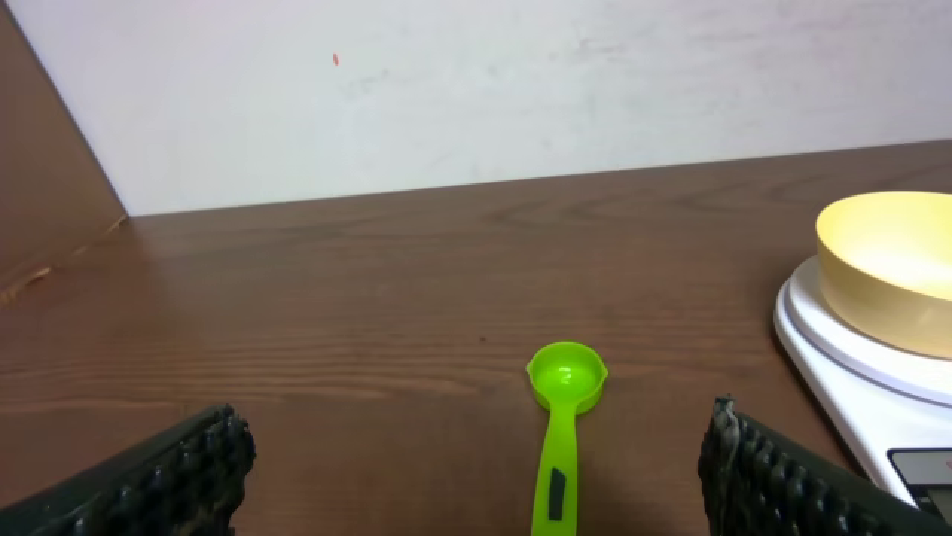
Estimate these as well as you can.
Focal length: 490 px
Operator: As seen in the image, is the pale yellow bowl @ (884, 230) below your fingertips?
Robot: No.
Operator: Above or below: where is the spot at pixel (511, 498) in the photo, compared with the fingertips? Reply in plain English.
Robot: In the photo, the spot at pixel (511, 498) is below the fingertips.
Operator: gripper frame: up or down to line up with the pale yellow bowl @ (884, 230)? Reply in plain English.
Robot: To aim directly at the pale yellow bowl @ (884, 230), the end effector must shift, in its own frame, down.
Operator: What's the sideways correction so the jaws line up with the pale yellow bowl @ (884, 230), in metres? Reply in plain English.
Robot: The left-right offset of the pale yellow bowl @ (884, 230) with respect to the end effector is 0.257m right.
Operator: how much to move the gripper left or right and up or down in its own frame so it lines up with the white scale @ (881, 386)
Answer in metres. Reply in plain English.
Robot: The sideways and vertical offset from the gripper's axis to the white scale @ (881, 386) is 0.212m right and 0.094m down.
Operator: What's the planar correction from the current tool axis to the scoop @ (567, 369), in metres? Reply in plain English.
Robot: In the gripper's frame, pointing the fingers straight at the scoop @ (567, 369) calls for a shift of 0.055m right and 0.119m down.
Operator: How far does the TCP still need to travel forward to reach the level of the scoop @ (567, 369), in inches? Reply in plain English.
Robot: Measured along the approach axis, the fingertips are short of the scoop @ (567, 369) by 6.9in.
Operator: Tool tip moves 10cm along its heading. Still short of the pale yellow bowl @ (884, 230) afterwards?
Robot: yes
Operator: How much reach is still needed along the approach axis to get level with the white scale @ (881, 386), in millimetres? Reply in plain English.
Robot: Depth-wise, along the approach, the white scale @ (881, 386) lies in front of the fingers by 129mm.
